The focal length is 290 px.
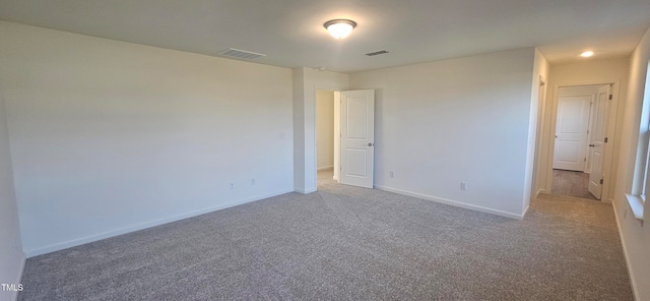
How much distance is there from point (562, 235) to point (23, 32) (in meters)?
6.23

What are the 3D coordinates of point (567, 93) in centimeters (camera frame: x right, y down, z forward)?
(605, -143, 716)

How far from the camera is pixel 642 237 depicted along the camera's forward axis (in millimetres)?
2242

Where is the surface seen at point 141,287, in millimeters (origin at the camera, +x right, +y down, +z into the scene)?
(-1554, 1158, 2432)

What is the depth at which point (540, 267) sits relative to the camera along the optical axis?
270 cm

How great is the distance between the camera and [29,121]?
291 centimetres

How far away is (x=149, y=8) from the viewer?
2414 mm

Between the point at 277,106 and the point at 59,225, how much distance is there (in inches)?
131

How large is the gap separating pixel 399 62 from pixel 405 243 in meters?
2.95

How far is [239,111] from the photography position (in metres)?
4.65

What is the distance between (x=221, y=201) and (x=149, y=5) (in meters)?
2.97

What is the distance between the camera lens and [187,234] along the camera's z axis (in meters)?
3.54

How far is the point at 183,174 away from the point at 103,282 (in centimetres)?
177

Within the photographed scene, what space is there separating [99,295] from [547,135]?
264 inches

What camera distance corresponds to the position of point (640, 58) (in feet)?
10.7

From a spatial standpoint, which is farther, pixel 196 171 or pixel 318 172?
pixel 318 172

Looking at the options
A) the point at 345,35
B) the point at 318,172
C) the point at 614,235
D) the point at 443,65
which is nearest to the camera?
the point at 345,35

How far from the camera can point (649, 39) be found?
282cm

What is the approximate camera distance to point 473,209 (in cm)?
442

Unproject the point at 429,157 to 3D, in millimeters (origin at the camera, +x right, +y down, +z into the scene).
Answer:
(1784, 113, 4918)

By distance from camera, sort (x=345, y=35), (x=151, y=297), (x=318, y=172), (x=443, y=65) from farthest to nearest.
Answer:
1. (x=318, y=172)
2. (x=443, y=65)
3. (x=345, y=35)
4. (x=151, y=297)

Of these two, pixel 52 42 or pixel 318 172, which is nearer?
pixel 52 42

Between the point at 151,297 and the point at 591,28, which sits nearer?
the point at 151,297
